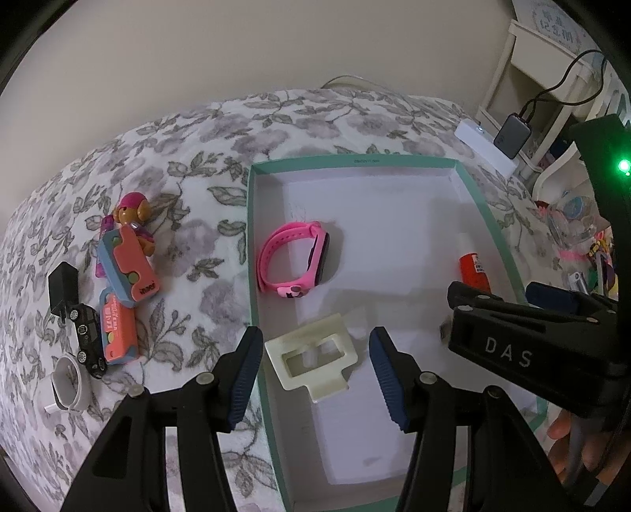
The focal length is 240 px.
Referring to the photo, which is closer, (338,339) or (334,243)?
(338,339)

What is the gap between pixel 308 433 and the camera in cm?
14.3

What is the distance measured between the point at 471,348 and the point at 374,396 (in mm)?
98

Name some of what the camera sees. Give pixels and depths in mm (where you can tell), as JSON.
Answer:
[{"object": "cream plastic bracket", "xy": [311, 358], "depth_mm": 166}, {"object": "black toy car", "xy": [86, 335]}, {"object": "white ring", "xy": [68, 384]}, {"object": "pink watch band", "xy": [296, 259]}, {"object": "teal-rimmed white box", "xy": [252, 244], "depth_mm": 179}, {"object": "black plug", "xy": [61, 289]}]

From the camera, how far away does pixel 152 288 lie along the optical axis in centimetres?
17.1

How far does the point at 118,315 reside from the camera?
153 mm

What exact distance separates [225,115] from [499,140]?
41.7cm

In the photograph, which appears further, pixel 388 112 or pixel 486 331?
pixel 388 112

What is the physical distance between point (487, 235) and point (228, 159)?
300 mm

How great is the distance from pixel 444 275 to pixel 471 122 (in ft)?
0.975

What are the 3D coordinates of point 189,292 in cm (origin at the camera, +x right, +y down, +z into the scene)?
(-10.5, 1.8, 18.6)

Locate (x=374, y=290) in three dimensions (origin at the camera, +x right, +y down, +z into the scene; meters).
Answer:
(0.047, 0.015, 0.188)

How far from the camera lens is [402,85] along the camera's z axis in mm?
357

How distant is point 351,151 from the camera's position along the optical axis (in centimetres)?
26.0

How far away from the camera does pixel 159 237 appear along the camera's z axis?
208mm

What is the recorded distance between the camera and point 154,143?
277 mm

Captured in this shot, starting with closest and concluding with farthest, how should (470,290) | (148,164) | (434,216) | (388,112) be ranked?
(470,290) → (434,216) → (148,164) → (388,112)

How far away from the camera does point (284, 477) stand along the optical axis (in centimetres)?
12.7
